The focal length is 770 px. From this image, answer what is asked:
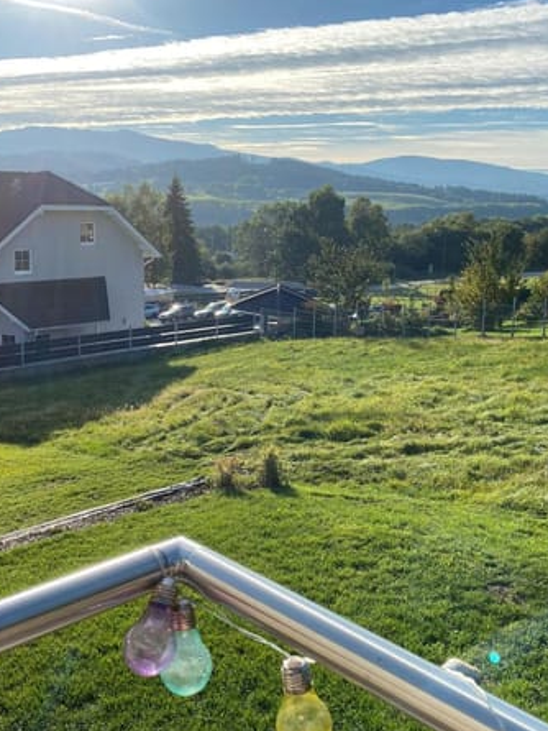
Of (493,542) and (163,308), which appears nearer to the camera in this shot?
(493,542)

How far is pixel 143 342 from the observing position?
2383cm

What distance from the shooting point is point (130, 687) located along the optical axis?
192 inches

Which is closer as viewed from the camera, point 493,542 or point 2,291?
point 493,542

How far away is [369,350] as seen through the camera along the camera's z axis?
21.8m

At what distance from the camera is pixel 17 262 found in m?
23.5

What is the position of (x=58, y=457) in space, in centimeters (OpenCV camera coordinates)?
(-341, 144, 1235)

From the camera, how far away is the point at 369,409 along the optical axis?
13.9m

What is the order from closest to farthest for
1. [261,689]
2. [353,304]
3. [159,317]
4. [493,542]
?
[261,689] → [493,542] → [353,304] → [159,317]

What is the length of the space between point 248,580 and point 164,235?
60977 mm

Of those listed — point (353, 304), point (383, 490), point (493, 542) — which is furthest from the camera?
point (353, 304)

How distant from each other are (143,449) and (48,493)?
2.61 meters

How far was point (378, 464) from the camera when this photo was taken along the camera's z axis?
10810 mm

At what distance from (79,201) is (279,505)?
18.7 m

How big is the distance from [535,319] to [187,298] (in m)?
31.4

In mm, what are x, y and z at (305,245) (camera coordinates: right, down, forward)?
(3171, -11867, 75460)

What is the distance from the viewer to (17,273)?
23.5 m

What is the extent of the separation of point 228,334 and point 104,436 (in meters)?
13.0

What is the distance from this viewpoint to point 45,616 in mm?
1439

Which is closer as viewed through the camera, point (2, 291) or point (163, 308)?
point (2, 291)

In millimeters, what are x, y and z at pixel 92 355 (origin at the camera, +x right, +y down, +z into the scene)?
(-5162, -296, 22066)

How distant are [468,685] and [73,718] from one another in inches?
158

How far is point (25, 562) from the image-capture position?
743 cm
